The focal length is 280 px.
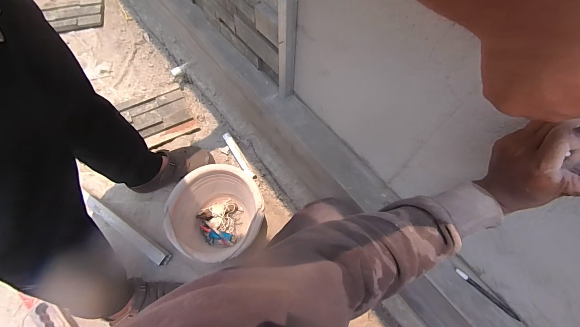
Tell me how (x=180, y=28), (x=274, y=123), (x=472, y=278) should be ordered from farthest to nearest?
1. (x=180, y=28)
2. (x=274, y=123)
3. (x=472, y=278)

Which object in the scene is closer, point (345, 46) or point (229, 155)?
point (345, 46)

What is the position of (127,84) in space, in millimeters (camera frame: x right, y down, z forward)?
(-651, -315, 1127)

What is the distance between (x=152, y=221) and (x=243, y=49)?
0.59 m

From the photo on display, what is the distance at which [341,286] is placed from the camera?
290 mm

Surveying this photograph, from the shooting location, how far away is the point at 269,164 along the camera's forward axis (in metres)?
0.90

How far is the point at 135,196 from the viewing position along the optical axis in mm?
897

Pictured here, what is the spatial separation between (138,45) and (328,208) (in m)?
1.14

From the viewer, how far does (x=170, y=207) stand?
2.394 feet

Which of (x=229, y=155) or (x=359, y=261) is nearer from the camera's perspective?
(x=359, y=261)

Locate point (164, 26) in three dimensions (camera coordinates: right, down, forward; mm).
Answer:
(-504, -550, 1132)

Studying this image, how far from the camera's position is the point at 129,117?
39.55 inches

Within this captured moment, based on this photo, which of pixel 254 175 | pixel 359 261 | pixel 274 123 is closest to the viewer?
pixel 359 261

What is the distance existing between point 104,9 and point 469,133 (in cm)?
157.1

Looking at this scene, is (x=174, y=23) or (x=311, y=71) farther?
(x=174, y=23)

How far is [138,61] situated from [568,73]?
135.7 cm

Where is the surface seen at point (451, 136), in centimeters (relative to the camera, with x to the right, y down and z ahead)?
(25.4, -4.2, 44.3)

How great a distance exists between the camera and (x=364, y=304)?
0.32 m

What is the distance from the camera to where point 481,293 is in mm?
560

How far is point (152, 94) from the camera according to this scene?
42.82 inches

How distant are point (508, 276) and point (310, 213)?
37.3 cm

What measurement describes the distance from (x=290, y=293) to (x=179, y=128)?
896 millimetres

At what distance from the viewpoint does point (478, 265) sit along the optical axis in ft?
1.83
